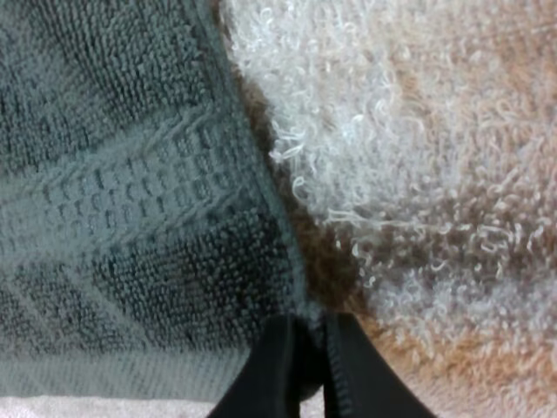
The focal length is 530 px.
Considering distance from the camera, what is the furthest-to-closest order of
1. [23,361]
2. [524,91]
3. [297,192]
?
[23,361] → [297,192] → [524,91]

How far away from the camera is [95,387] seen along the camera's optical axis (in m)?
0.179

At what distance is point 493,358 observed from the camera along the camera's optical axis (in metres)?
0.129

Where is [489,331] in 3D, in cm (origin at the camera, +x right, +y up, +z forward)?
(4.9, -2.7, 12.7)

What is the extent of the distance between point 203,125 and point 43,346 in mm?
104

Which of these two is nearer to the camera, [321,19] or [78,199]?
[321,19]

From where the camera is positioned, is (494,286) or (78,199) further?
(78,199)

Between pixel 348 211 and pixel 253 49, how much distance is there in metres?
0.045

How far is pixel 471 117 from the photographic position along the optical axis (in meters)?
0.114

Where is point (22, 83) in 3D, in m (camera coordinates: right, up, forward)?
(-0.071, 0.037, 0.145)

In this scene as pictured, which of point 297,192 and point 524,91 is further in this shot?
point 297,192

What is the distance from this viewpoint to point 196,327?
151 millimetres

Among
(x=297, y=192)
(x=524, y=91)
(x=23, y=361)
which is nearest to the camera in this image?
(x=524, y=91)

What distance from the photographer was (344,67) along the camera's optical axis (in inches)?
4.77

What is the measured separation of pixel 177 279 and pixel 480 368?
0.081m

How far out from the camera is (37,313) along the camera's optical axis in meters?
0.174

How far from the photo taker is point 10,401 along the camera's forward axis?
198 millimetres

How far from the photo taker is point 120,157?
0.143 m

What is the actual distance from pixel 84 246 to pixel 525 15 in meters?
0.125

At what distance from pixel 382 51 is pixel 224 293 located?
0.073 meters

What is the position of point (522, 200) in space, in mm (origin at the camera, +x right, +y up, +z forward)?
(51, 4, 115)

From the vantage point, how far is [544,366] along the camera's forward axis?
4.92 inches

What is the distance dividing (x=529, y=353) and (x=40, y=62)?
0.143 m
